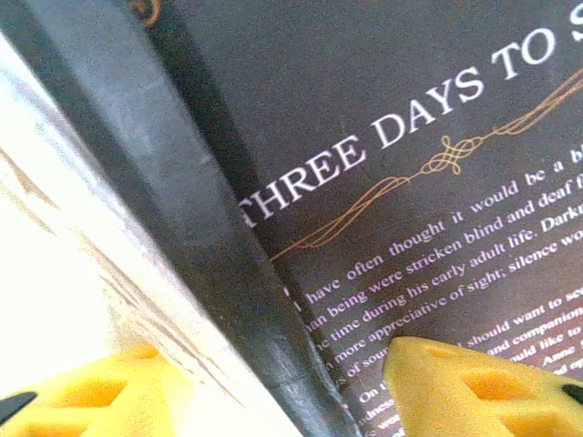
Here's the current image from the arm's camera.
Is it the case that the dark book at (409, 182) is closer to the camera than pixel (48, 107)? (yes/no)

No

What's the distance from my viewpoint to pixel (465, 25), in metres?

About 0.056 m.

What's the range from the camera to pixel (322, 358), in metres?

It's roughly 0.080 m from the lens.

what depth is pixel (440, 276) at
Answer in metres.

It's about 0.075 m away.

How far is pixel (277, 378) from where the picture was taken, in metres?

It's 0.068 m away.

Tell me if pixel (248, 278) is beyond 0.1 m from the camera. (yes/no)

No

